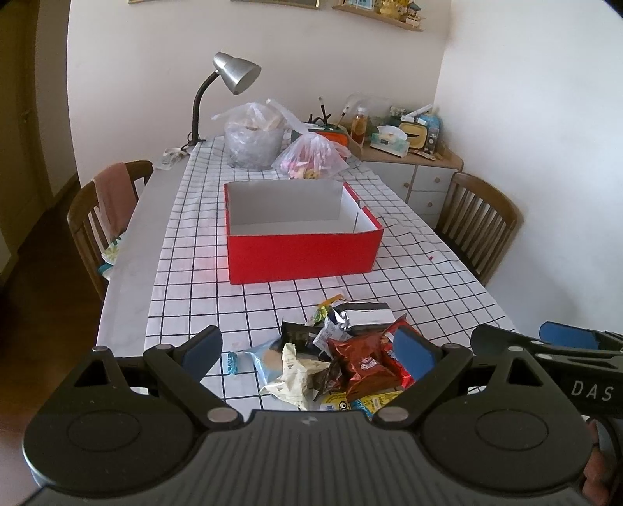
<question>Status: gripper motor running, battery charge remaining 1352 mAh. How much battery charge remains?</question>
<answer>The remaining battery charge is 1352 mAh.</answer>
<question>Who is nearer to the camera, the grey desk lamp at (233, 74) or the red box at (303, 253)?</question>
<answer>The red box.</answer>
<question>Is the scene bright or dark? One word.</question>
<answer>Bright</answer>
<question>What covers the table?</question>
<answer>A white cloth with dark grid lines</answer>
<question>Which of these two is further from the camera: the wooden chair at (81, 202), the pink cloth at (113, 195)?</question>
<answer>The pink cloth.</answer>
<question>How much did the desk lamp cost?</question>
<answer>The photo can't tell me what the lamp cost.</answer>
